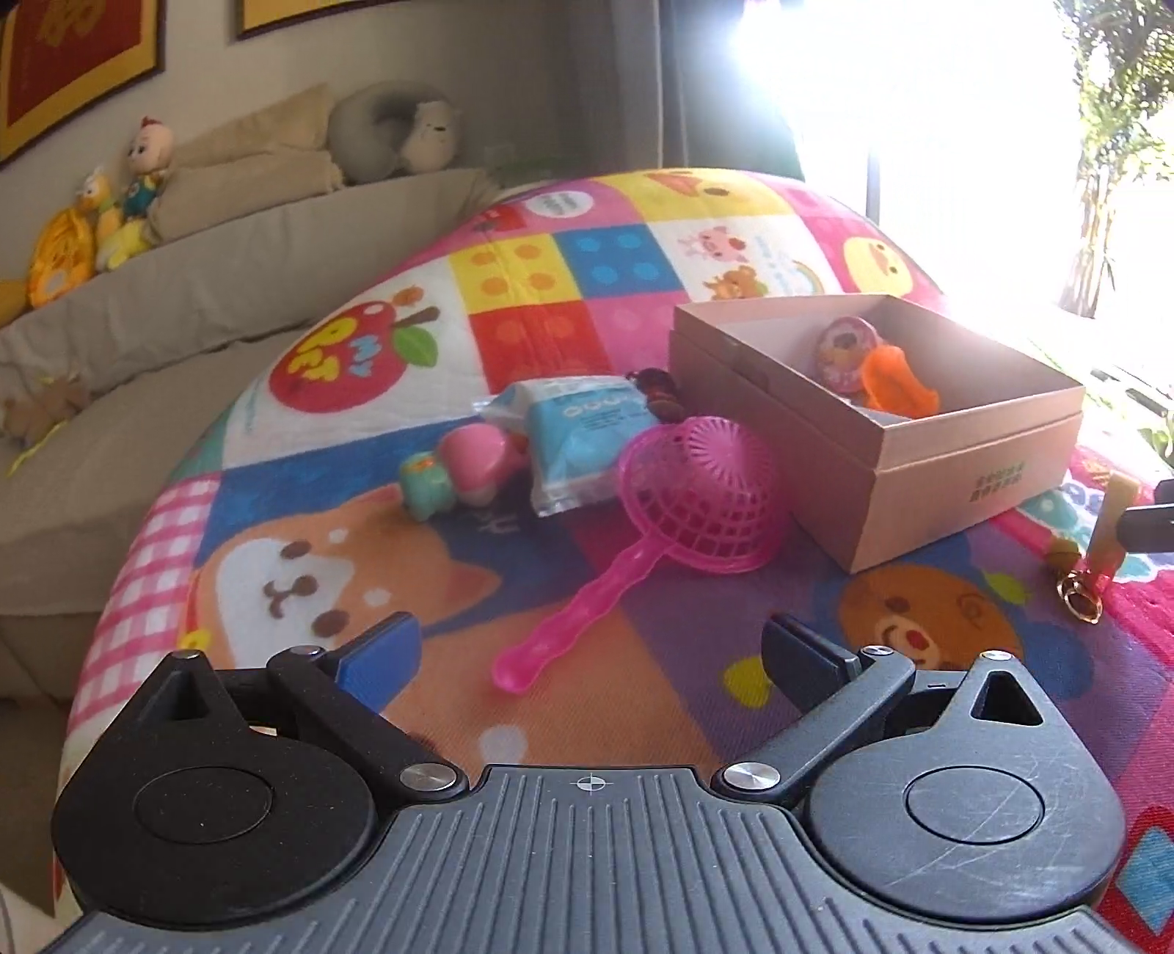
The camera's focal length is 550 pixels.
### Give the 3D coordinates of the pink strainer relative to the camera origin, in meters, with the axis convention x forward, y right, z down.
[0.224, 0.030, 0.010]

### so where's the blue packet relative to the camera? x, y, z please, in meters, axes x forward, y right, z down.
[0.256, -0.003, -0.025]

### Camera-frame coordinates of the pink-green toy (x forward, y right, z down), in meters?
[0.263, -0.062, -0.007]

